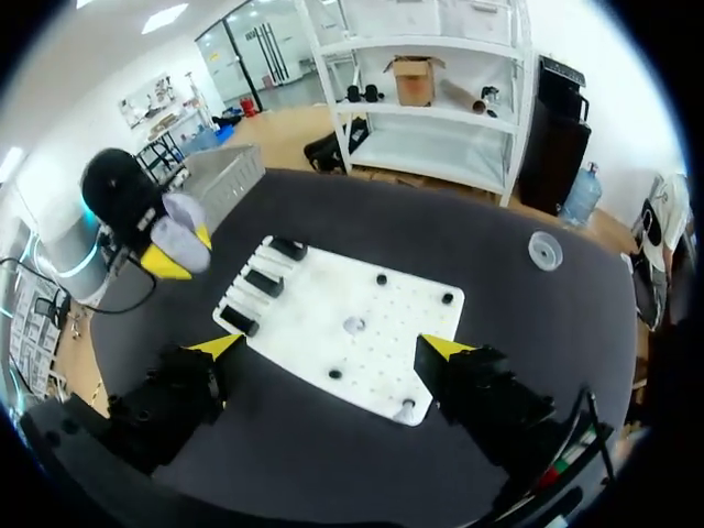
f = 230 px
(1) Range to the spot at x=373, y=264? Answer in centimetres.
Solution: 29.7 cm.
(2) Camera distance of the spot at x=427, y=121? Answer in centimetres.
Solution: 150.8 cm from the camera.
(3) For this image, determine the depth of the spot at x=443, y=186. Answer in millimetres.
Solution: Looks like 1414 mm.
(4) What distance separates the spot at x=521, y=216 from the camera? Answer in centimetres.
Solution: It's roughly 28.6 cm from the lens.
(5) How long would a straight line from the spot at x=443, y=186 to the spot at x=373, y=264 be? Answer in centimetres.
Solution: Straight line: 139.0 cm.
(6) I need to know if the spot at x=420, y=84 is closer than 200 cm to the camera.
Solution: Yep.
